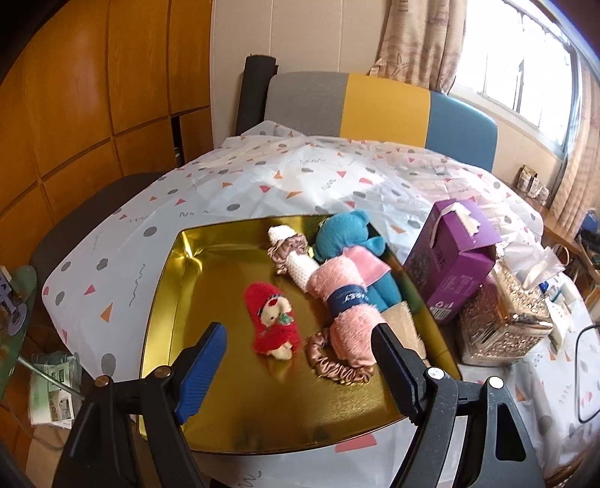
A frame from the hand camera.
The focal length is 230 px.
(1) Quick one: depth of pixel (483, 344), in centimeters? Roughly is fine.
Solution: 18 centimeters.
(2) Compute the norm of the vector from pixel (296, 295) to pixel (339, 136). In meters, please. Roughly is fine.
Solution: Somewhere around 0.87 meters.
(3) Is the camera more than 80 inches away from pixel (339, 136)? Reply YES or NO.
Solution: NO
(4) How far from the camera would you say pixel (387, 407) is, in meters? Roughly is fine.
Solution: 0.18 meters.
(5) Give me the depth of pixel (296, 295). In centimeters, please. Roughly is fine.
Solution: It's about 28 centimeters away.
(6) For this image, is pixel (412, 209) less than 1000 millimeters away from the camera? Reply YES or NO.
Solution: YES
